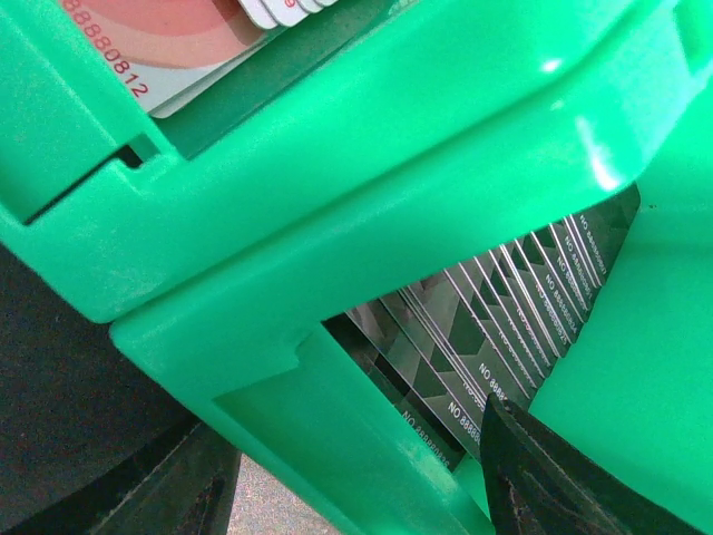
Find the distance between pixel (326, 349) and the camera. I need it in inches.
approximately 2.6 inches

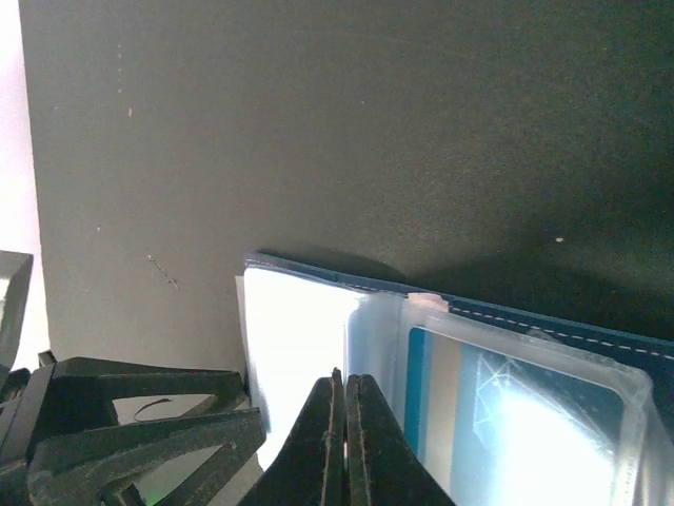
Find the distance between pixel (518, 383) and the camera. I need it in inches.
approximately 3.8 inches

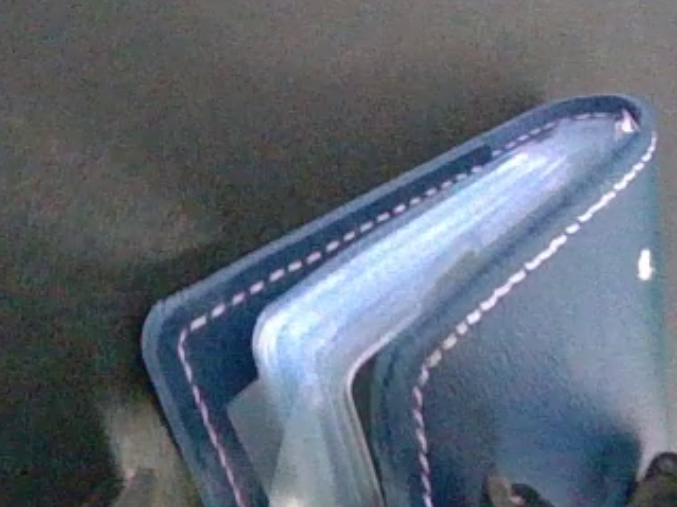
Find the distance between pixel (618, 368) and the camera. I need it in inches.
approximately 4.9 inches

